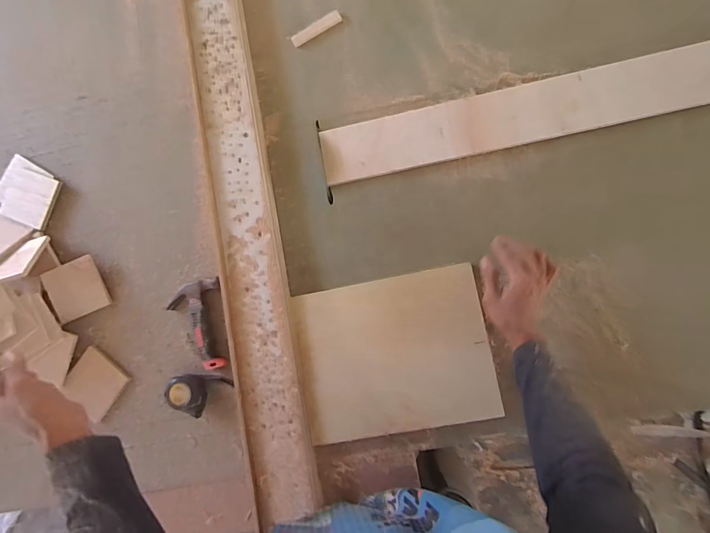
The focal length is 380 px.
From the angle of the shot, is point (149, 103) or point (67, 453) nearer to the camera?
point (67, 453)

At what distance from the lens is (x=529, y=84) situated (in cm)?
64.6

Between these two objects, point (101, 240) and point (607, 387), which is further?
point (101, 240)

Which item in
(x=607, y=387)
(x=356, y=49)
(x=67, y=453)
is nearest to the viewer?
(x=67, y=453)

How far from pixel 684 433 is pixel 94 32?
183.3 cm

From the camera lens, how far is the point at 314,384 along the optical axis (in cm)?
63.5

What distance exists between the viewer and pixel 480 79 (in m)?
0.676

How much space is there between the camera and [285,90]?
27.72 inches

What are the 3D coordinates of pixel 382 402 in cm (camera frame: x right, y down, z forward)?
(4.5, 22.1, 62.7)

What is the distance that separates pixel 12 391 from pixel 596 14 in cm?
102.9

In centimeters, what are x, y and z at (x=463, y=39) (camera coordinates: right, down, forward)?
(19.1, -39.8, 67.5)

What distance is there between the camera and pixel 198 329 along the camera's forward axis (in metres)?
0.667

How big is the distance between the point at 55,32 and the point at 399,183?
0.753 meters

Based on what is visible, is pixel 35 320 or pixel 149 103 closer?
pixel 35 320

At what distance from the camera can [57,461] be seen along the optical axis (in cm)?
43.2

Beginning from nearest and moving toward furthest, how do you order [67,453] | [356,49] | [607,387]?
[67,453] < [607,387] < [356,49]

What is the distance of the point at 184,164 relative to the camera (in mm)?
703

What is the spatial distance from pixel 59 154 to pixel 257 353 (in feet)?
1.860

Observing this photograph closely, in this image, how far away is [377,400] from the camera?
0.628 meters

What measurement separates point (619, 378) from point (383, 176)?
50.0cm

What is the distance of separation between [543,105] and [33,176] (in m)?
0.940

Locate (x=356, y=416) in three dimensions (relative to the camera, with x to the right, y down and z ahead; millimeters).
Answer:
(3, 245, 629)

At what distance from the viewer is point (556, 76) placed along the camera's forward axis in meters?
0.650
